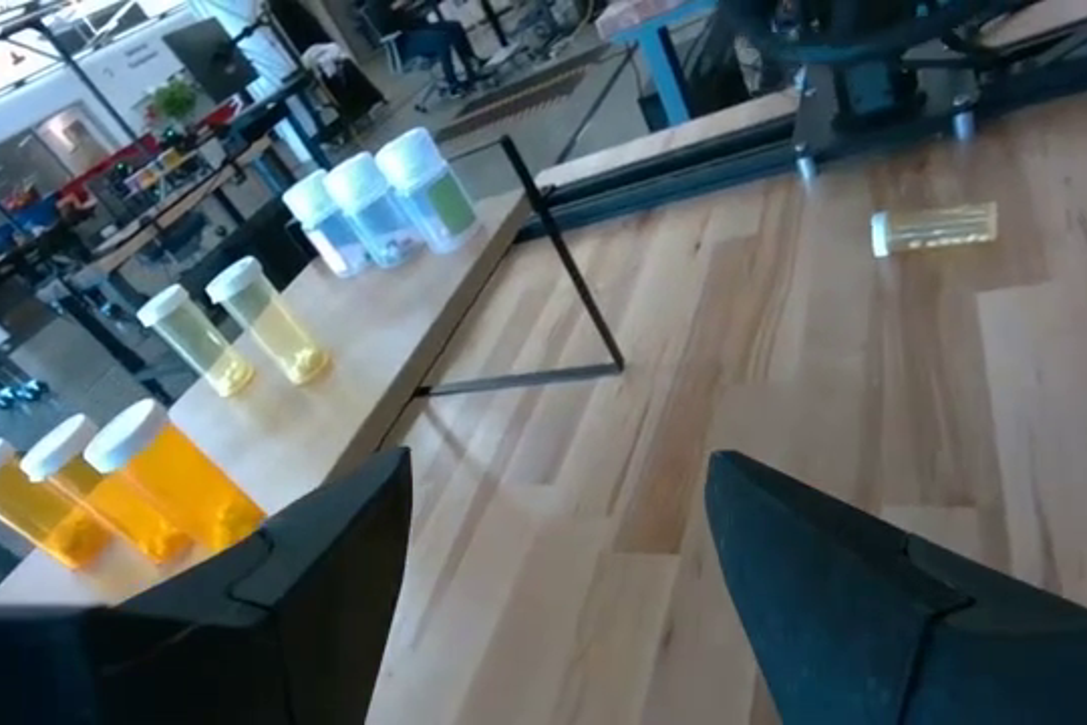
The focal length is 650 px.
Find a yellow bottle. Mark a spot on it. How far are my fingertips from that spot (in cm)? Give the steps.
Where the fingertips would meet: pixel (573, 481), depth ≈ 11.0 cm
Yellow bottle: pixel (117, 504), depth ≈ 24.8 cm
Forward = object depth − fingertip depth = 24.8 − 11.0 = 13.8 cm
Right of the fingertips ≈ -16.2 cm
Down from the fingertips ≈ 3.3 cm
Total distance = √(forward² + right² + down²) = √(13.8² + (-16.2)² + 3.3²) = 21.5 cm
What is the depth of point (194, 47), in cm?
375.4
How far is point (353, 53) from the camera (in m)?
5.19
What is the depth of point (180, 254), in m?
3.53
